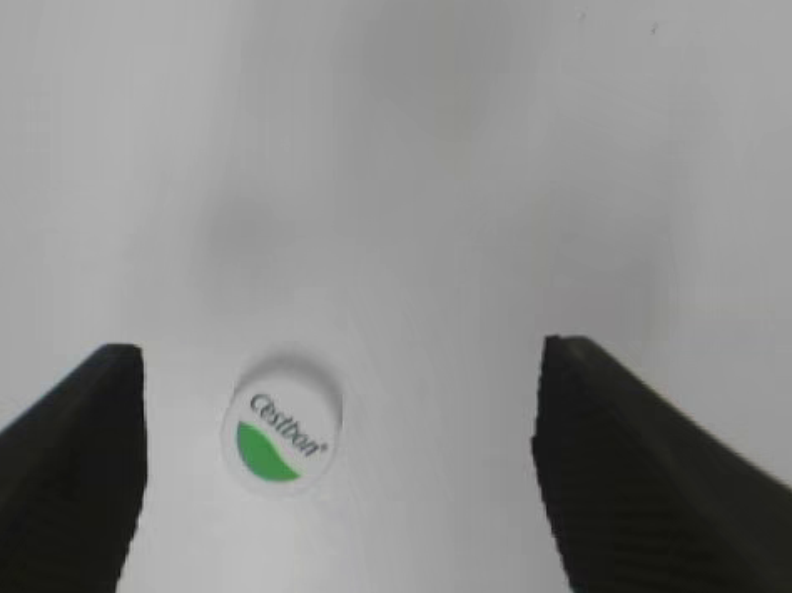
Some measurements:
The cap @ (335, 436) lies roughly 10.1cm from the fingertips.
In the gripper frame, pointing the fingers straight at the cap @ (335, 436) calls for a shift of 0.1cm left and 6.7cm down.
